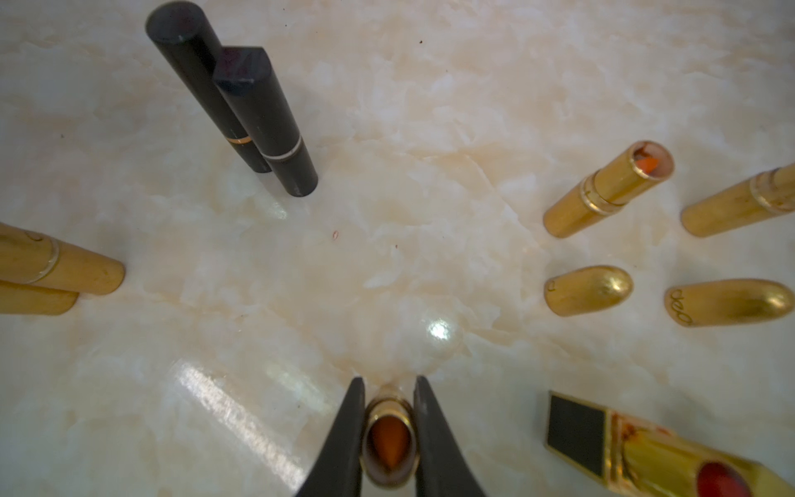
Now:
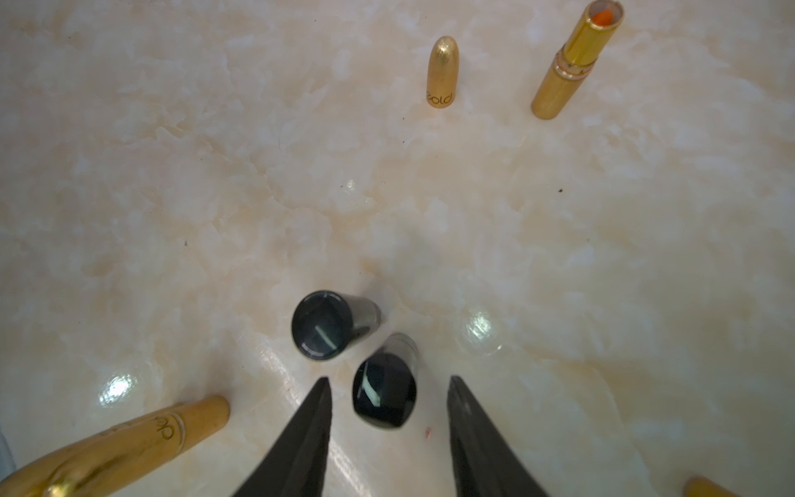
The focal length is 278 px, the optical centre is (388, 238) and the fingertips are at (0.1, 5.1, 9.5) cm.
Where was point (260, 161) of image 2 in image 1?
[143, 56]
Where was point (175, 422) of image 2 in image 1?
[46, 237]
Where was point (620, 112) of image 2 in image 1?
out of view
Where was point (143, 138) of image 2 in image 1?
[6, 54]
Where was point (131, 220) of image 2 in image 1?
out of view
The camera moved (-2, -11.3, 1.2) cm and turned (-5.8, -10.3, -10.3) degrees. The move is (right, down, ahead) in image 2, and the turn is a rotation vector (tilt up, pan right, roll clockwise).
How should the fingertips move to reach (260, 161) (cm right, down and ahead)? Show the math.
Match in image 1: (143, 56)
Lens distortion: small
Corrected for the turn = (143, 56) rotated by (5.8, 10.3, 10.3) degrees = (241, 3)
Parallax in y = 3 - 161 = -158 px
Pixels from centre = 3 - 238 = -235 px
Depth = (focal length * move down - pixels from centre * move ahead) / parallax = (278 * (-11.3) - (-235) * 1.2) / (-158) = (-3141.4 - (-282)) / (-158) = -2859.4 / (-158) = 18.1 cm
Right of the camera ≈ -8.3 cm
Down from the camera ≈ -4.7 cm
Offset = (right, down, depth) - fingertips = (-8.3, -4.7, 18.1) - (0.1, 5.1, 9.5) = (-8.4, -9.8, 8.6) cm
Would closing now pinch that exact spot? no
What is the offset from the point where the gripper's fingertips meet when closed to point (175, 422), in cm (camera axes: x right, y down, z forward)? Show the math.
Match in image 1: (46, 237)
Lens distortion: small
Corrected for the turn = (46, 237) rotated by (5.8, 10.3, 10.3) degrees = (153, 164)
Parallax in y = 164 - 422 = -258 px
Pixels from centre = 164 - 238 = -74 px
Depth = (focal length * move down - pixels from centre * move ahead) / parallax = (278 * (-11.3) - (-74) * 1.2) / (-258) = (-3141.4 - (-88.8)) / (-258) = -3052.6 / (-258) = 11.8 cm
Right of the camera ≈ -9.0 cm
Down from the camera ≈ 7.3 cm
Offset = (right, down, depth) - fingertips = (-9.0, 7.3, 11.8) - (0.1, 5.1, 9.5) = (-9.1, 2.2, 2.3) cm
Would closing now pinch that exact spot? no
